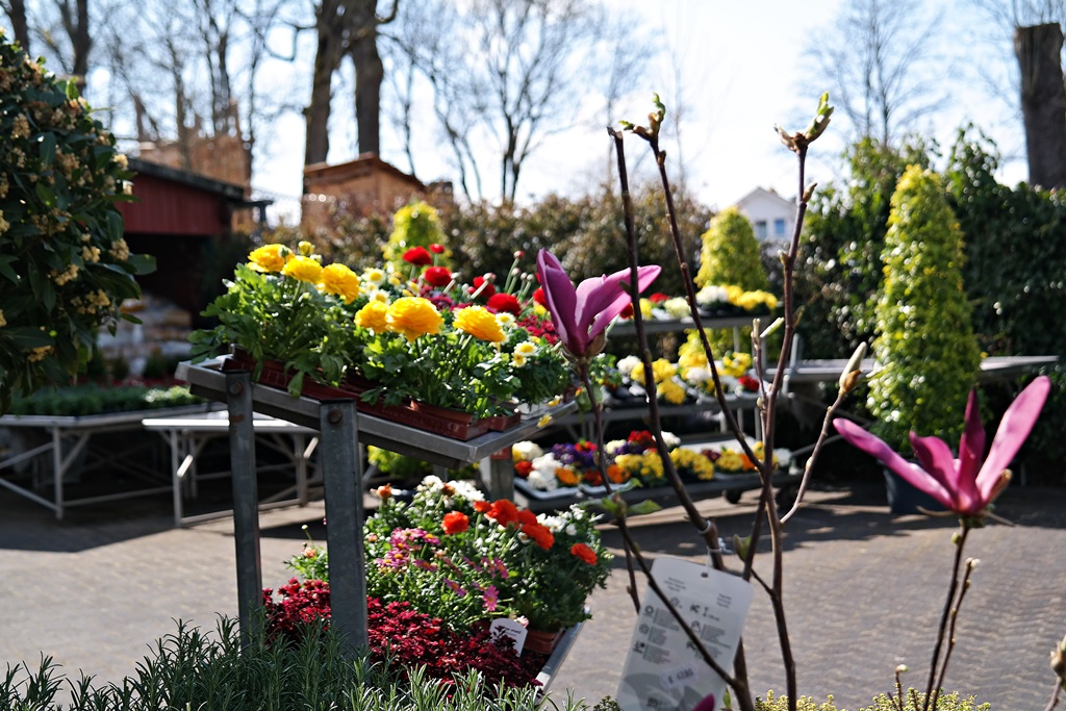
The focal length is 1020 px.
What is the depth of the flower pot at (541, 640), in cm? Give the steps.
Endpoints: (525, 638), (561, 638)
True size: about 12.3 cm
Size in the image = 561 - 525 = 36 px
Depth = focal length * true size / size in the image = 1020 * 12.3 / 36 = 348.5 cm
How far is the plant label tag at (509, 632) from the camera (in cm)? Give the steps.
Endpoints: (491, 620), (524, 643)
True size: about 12.8 cm
Size in the image = sqrt((524 - 491)^2 + (643 - 620)^2) = 40 px
Depth = focal length * true size / size in the image = 1020 * 12.8 / 40 = 326.4 cm
